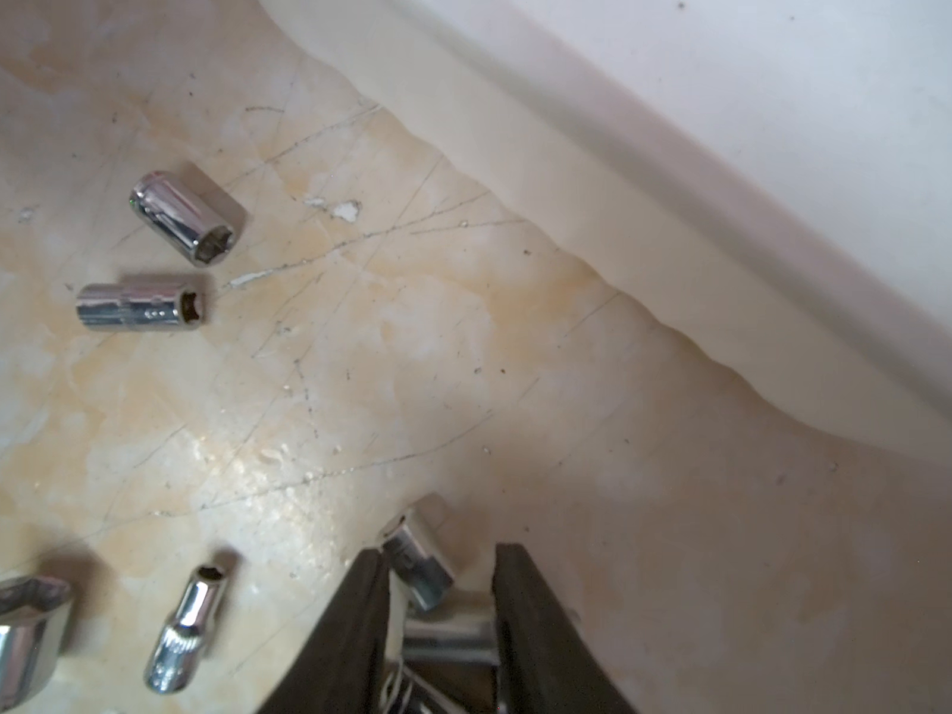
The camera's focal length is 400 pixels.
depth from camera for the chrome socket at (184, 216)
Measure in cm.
10.1
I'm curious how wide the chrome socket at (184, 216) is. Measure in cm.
1.3
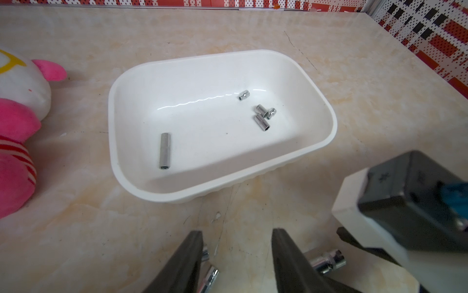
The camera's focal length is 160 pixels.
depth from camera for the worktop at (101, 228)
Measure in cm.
16.9
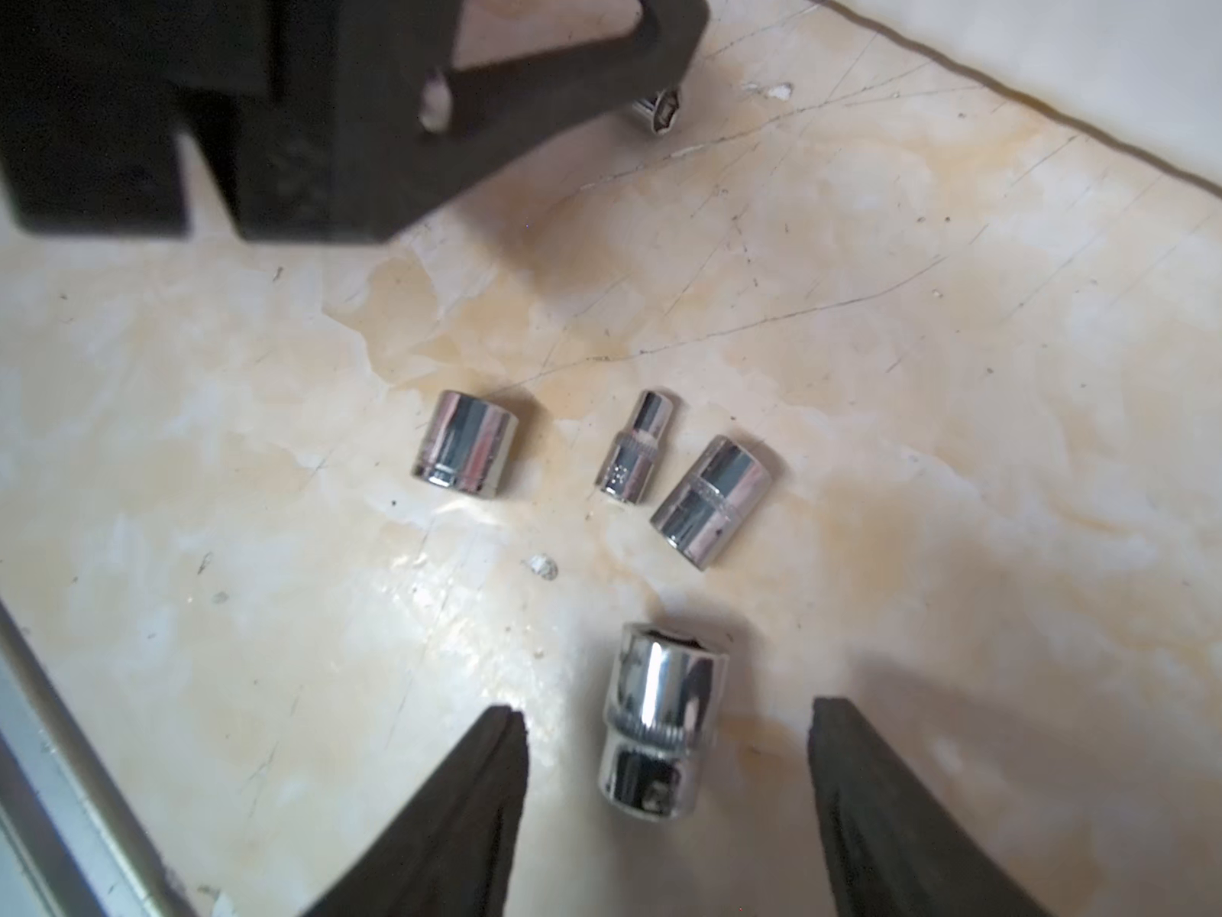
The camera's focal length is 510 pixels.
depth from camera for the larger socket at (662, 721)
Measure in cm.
10.0
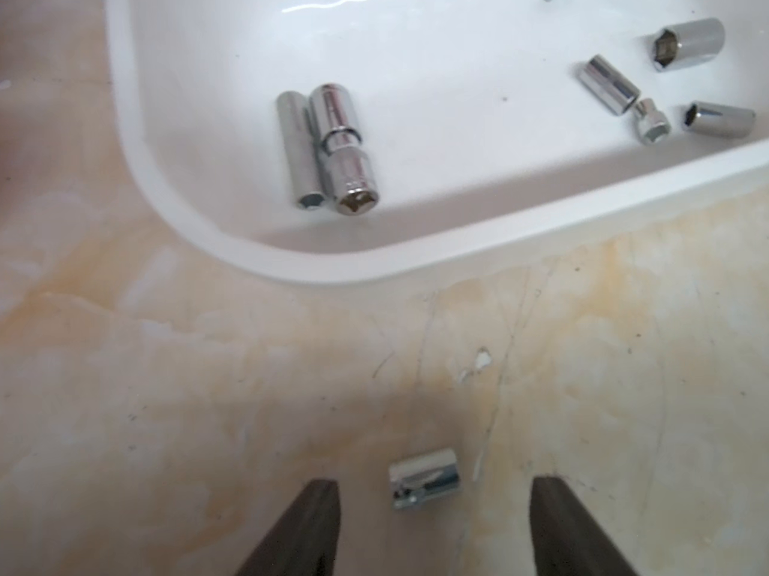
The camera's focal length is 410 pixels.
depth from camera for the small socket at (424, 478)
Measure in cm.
12.1
